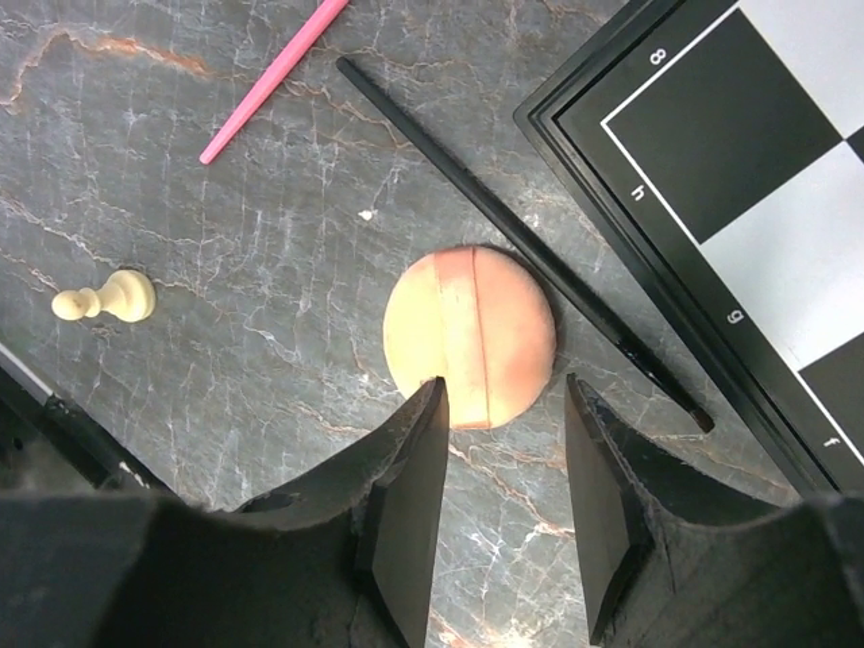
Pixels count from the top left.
In a per-half count of items, which half's total, left or right, does the chequered board at pixel (861, 172) add to?
right
Which of the thin dark pencil at pixel (520, 235) or the pink pencil at pixel (277, 70) sits with a smaller gap to the image's lower border?
the thin dark pencil
After a left-right flip of the image, is the pink pencil at pixel (277, 70) to the right or left of the thin dark pencil at pixel (520, 235)?
right
